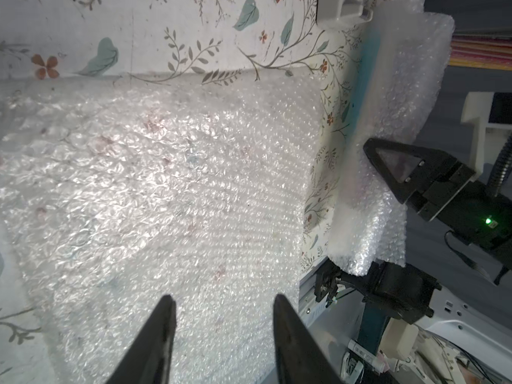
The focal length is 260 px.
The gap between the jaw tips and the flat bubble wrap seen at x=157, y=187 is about 114 mm.
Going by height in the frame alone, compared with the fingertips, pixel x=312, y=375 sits lower.
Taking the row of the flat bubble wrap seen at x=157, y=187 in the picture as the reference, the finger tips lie below it.
